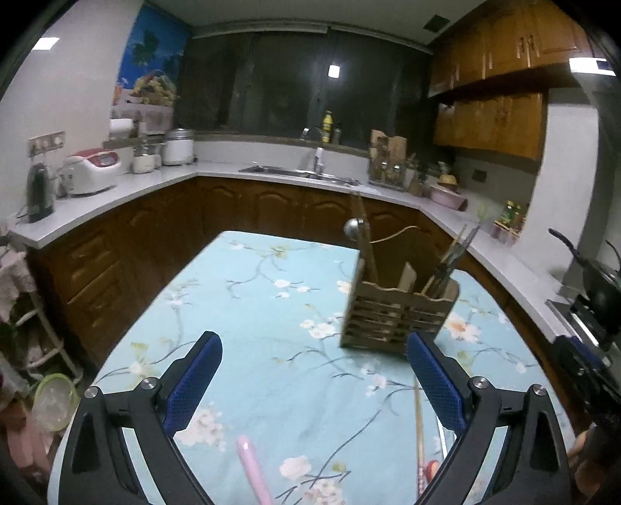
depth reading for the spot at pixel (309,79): 159 cm
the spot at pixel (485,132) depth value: 96 cm
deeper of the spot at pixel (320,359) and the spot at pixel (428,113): the spot at pixel (428,113)
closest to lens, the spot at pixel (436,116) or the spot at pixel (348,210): the spot at pixel (348,210)
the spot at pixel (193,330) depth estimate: 32 cm
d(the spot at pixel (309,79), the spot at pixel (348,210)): 129 cm
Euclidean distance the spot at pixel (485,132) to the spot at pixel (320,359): 149 cm
